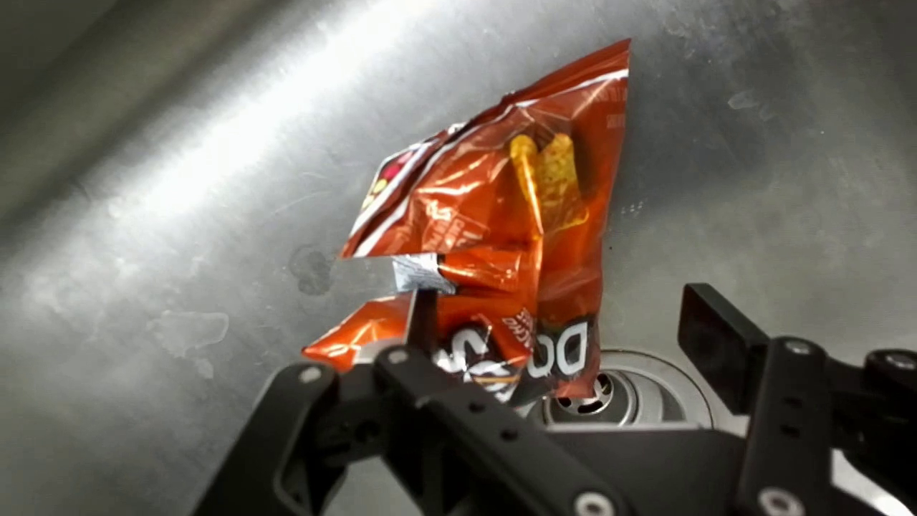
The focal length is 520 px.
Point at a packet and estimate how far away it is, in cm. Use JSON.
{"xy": [485, 203], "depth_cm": 16.1}
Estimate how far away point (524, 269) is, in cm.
17.1
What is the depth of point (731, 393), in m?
0.135
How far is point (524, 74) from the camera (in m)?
0.209
